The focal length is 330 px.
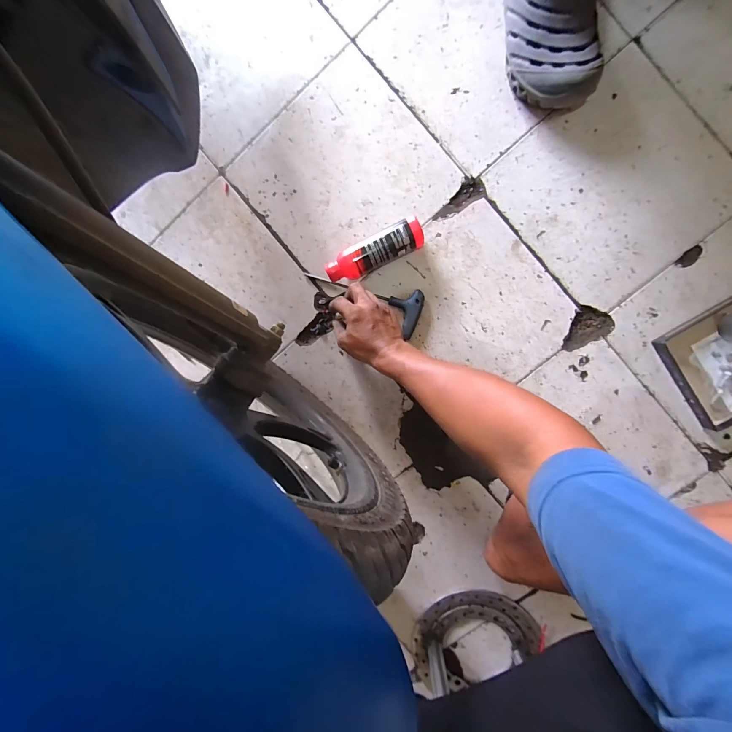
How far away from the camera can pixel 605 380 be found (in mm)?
528

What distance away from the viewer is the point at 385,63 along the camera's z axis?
52.2 cm

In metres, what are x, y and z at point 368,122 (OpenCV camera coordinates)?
(0.004, -0.398, 0.534)

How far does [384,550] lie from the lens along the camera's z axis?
0.701 ft

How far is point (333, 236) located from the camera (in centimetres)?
55.5

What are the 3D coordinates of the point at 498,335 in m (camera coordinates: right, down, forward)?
(0.217, -0.051, 0.538)

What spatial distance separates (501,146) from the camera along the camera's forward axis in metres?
0.52

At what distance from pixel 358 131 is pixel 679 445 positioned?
725 mm

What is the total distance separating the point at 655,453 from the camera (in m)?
0.53

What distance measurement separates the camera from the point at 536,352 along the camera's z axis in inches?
21.09

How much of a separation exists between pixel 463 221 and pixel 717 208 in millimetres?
373

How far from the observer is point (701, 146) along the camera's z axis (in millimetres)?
489

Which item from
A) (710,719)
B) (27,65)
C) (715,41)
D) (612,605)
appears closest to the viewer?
(710,719)

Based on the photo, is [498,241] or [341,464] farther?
[498,241]

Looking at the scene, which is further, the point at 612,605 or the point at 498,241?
the point at 498,241

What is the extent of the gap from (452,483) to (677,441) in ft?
1.19

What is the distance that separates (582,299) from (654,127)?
0.27 m

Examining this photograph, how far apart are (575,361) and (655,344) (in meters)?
0.12

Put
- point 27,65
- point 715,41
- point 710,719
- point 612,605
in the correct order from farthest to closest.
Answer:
1. point 715,41
2. point 27,65
3. point 612,605
4. point 710,719

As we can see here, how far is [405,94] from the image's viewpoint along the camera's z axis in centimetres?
52.4

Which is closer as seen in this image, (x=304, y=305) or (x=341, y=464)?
(x=341, y=464)

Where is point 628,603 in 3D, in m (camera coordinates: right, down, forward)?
(0.136, 0.124, 0.170)

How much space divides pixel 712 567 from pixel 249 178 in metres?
0.69
